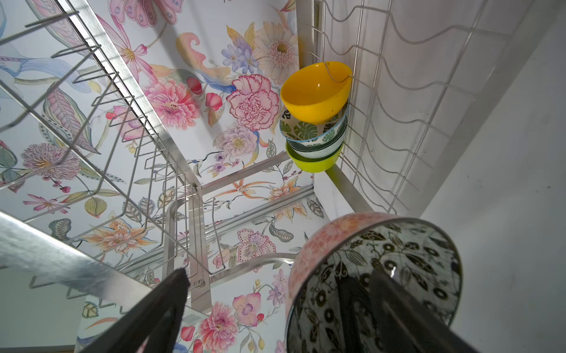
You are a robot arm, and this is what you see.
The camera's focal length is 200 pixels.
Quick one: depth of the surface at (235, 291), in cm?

Around 68.8 centimetres.

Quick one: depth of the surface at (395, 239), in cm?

Around 15.2 centimetres.

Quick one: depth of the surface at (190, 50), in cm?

Around 38.8 centimetres.

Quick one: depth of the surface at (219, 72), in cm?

Around 43.3 centimetres.

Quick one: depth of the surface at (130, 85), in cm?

Around 28.5 centimetres.

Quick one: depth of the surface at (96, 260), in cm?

Around 13.2 centimetres.

